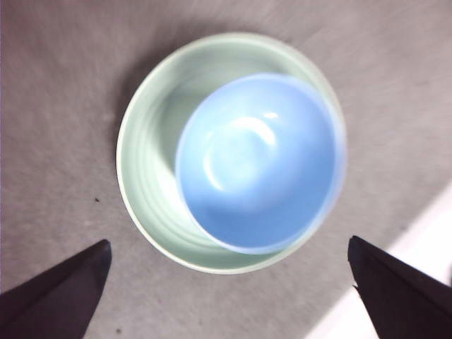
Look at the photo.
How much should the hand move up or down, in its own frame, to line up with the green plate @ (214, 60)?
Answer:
0.063 metres up
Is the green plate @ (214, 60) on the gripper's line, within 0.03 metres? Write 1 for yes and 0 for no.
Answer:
0
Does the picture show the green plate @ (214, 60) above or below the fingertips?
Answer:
above
